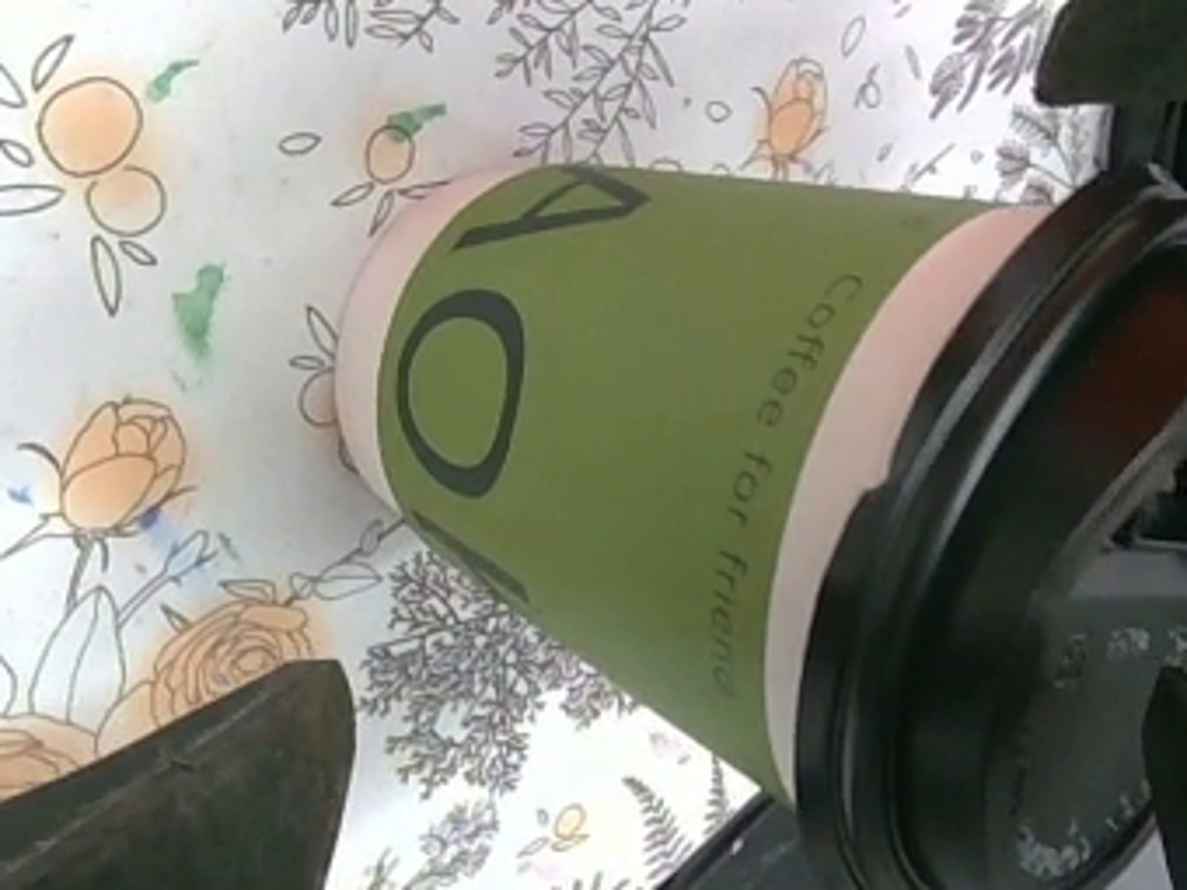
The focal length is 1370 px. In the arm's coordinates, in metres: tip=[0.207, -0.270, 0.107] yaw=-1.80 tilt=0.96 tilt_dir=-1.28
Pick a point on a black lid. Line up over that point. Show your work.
Black lid: pixel (1003, 623)
Spot straight below the gripper: (749, 698)
Offset right in the image ≈ 0.001 m
Offset up in the image ≈ 0.020 m
Image right, in the arm's axes = (cos(yaw), sin(yaw)) = (cos(-1.80), sin(-1.80)) = (-0.227, -0.974)
Image up, in the arm's axes = (-sin(yaw), cos(yaw)) = (0.974, -0.227)
Move = offset right × image right + offset up × image up = 0.001 × (-0.227, -0.974) + 0.020 × (0.974, -0.227) = (0.019, -0.006) m
Goal = tip + move = (0.207, -0.270) + (0.019, -0.006) = (0.226, -0.276) m
Length of the move = √(0.019² + (-0.006)²) = 0.01992 m
Lined up already (within 0.02 m)? 0.01992 < 0.02, so yes
